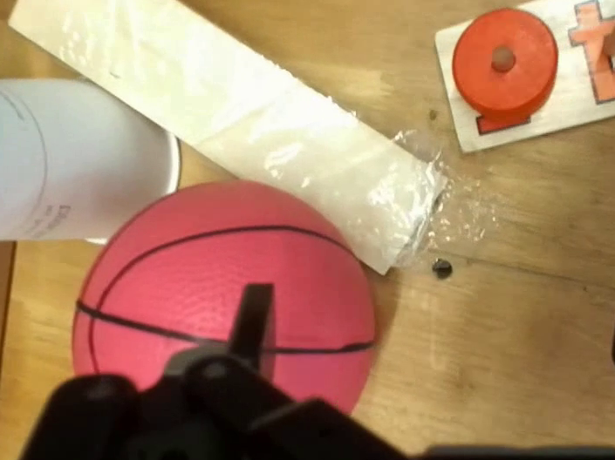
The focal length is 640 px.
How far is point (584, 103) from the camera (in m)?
0.260
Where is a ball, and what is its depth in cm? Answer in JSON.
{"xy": [175, 271], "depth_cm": 21.9}
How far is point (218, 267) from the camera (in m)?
0.219
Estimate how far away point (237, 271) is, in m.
0.219
